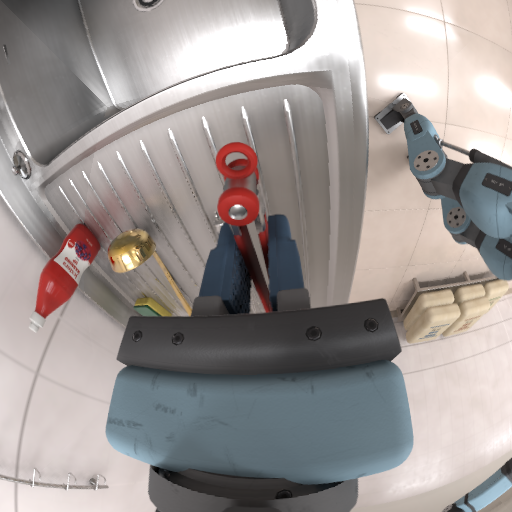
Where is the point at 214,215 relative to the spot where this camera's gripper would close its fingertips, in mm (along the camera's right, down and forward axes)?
(-61, -49, 173)

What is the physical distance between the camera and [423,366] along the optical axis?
5.238ft

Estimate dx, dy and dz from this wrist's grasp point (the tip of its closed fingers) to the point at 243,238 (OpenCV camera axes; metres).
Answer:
(-0.008, 0.000, -0.028)

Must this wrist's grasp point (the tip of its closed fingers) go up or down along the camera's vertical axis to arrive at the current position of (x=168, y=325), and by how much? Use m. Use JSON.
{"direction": "down", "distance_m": 0.032}

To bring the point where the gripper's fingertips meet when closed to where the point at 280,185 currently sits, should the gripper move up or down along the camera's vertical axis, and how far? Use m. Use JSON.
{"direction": "up", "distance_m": 0.078}

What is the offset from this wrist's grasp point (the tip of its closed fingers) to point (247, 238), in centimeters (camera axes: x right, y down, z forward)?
(-0.6, -0.1, -2.0)

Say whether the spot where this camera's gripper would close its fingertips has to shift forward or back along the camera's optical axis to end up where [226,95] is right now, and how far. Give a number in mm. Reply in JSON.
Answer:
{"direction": "forward", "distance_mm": 50}

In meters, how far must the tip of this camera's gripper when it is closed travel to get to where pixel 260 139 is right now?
0.147

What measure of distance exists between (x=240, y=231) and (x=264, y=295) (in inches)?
2.43

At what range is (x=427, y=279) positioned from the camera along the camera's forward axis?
1.675 metres

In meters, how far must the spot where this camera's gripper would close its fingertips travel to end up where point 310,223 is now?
0.184

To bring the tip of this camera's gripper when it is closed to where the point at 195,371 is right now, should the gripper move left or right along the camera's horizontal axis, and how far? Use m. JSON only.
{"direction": "left", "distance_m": 0.020}

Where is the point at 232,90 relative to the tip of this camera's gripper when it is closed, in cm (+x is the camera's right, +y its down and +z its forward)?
(-2.5, -15.6, 4.4)

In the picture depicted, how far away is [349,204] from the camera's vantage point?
257mm

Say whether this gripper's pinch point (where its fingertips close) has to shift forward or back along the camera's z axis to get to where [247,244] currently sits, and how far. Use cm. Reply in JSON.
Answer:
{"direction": "back", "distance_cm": 2.1}

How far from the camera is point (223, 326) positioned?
6.7 centimetres

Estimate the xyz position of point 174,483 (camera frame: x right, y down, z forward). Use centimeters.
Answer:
(-2.1, 5.8, 3.2)

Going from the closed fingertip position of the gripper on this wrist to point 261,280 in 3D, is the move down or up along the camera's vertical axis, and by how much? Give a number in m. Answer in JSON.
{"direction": "down", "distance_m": 0.024}
